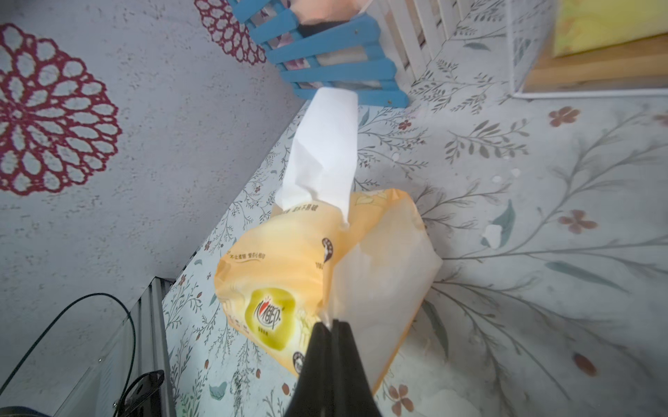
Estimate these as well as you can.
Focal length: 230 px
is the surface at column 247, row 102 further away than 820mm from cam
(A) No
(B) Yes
A
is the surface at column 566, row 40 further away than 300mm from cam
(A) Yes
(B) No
B
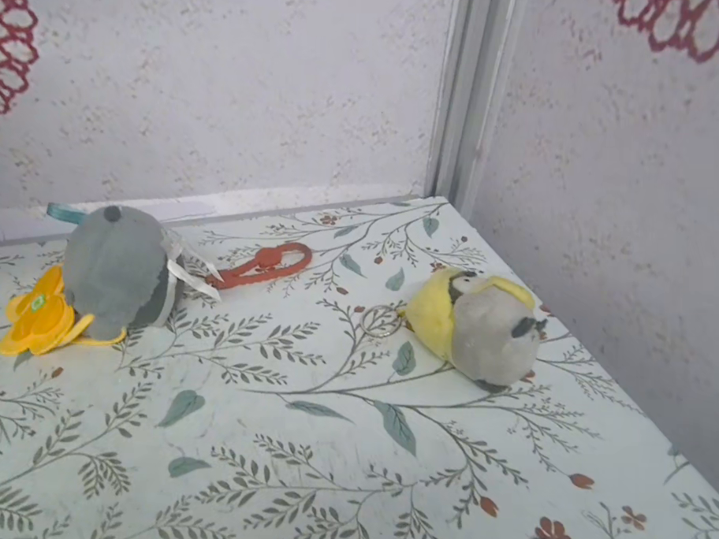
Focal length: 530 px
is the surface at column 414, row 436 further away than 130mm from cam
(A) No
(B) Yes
B
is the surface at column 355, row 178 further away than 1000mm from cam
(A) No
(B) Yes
A
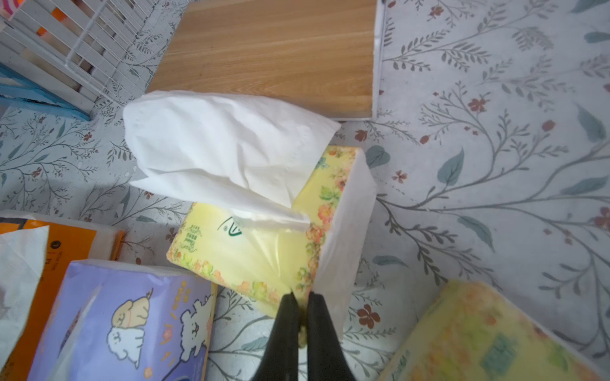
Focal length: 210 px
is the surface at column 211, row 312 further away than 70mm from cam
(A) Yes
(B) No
A
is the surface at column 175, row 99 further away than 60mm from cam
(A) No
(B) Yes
B
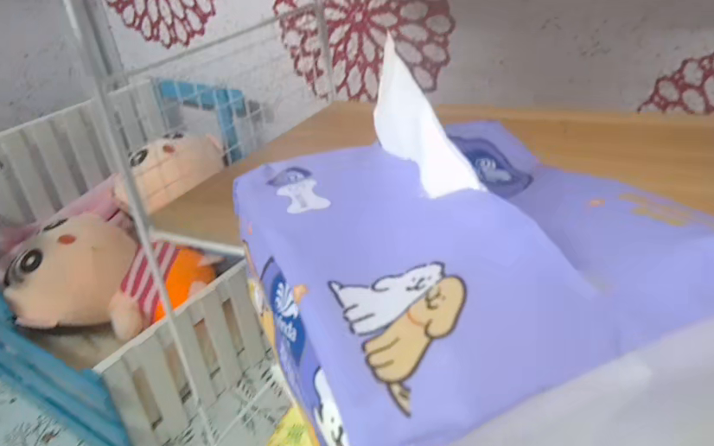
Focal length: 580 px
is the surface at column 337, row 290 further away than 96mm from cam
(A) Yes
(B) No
A
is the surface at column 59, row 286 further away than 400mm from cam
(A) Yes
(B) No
A
